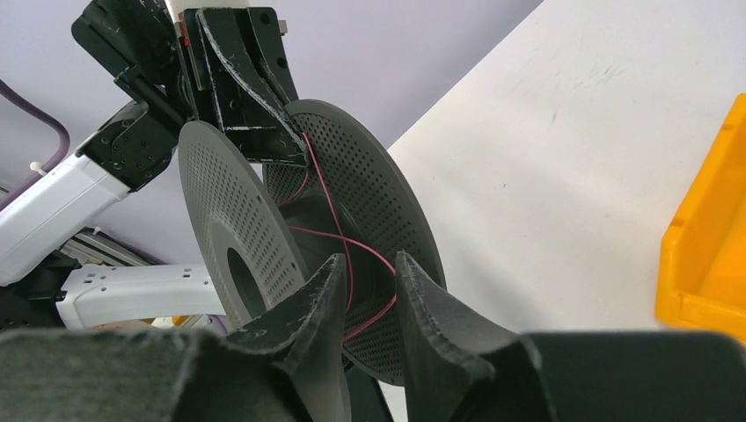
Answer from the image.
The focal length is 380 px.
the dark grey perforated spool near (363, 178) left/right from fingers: left by 0.4cm
